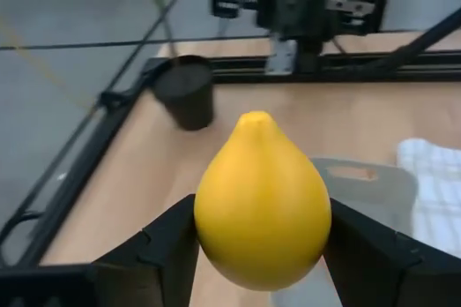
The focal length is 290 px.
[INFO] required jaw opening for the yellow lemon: 1.6 inches
